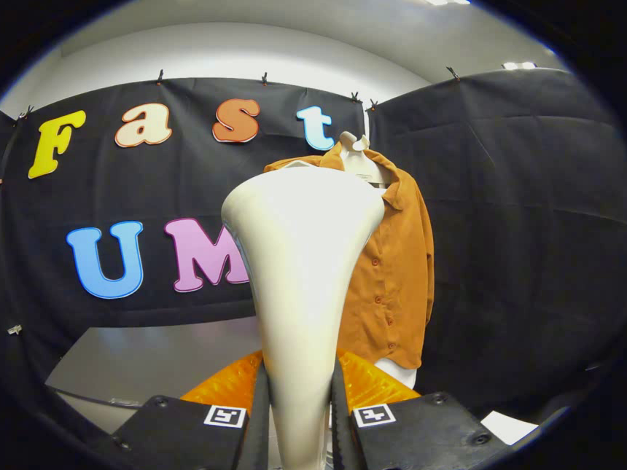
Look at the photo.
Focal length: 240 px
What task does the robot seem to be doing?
Handling hanging clothing
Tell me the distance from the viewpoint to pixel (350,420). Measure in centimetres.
~5.9 cm
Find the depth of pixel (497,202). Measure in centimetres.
~72.4 cm
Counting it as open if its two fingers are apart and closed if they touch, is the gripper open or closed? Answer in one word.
Open
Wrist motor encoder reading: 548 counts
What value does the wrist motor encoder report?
548 counts
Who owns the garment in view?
Can't tell from the photo
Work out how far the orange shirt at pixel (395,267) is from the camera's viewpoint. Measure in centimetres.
~50.3 cm
